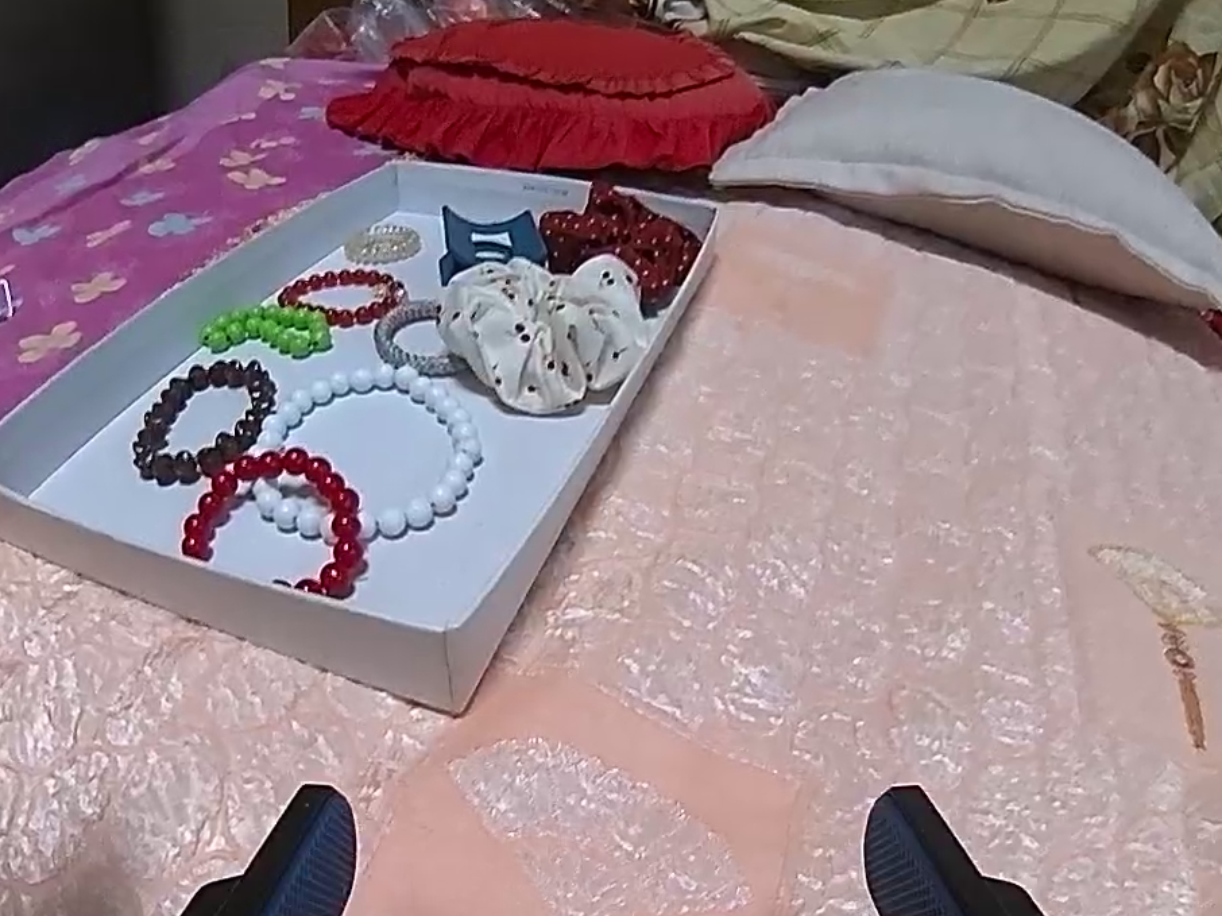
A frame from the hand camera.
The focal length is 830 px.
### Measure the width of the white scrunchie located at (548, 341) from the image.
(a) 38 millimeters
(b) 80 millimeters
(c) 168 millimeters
b

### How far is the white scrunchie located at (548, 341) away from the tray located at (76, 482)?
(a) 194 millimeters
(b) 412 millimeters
a

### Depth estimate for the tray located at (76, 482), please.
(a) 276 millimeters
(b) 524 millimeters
a

